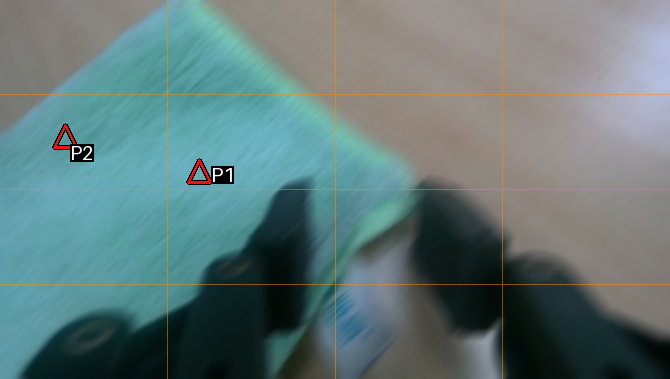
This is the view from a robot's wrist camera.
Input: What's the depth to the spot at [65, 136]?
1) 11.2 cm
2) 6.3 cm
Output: 1
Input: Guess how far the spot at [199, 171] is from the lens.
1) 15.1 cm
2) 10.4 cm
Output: 2
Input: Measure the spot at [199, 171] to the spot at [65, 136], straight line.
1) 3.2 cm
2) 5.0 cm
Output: 2
